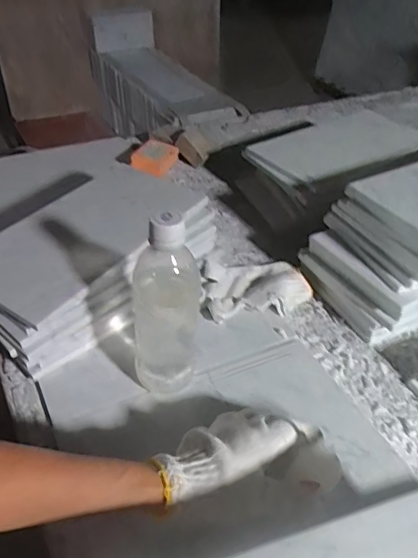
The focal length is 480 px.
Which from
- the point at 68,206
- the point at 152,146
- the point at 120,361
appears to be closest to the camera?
the point at 120,361

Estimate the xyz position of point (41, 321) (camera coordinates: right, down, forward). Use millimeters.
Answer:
(-169, 42, 469)

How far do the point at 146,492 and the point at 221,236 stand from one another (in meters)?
0.465

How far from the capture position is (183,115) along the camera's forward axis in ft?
6.411

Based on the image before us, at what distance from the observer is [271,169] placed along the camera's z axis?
755 mm

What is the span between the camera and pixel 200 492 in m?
0.358

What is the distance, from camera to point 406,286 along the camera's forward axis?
1.836 feet

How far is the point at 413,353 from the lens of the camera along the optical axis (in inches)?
23.67

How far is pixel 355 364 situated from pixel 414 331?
0.344 ft

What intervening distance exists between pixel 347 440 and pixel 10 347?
36.5 centimetres

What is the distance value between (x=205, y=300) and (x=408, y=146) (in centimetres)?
47.4

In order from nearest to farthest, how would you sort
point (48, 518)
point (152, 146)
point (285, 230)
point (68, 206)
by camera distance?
point (48, 518) → point (68, 206) → point (285, 230) → point (152, 146)

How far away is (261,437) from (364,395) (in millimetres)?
199

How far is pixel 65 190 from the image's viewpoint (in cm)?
65.8

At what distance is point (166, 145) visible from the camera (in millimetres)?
903

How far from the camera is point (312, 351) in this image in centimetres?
58.8

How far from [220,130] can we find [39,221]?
1.926 ft

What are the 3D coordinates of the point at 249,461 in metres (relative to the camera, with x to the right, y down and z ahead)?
(0.032, 0.146, 0.380)

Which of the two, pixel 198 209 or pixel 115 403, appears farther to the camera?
pixel 198 209

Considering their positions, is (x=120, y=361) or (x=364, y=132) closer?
(x=120, y=361)

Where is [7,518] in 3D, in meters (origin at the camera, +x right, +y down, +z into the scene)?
(-0.143, 0.170, 0.322)

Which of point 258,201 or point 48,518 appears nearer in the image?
point 48,518

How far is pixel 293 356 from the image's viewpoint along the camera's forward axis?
1.886ft
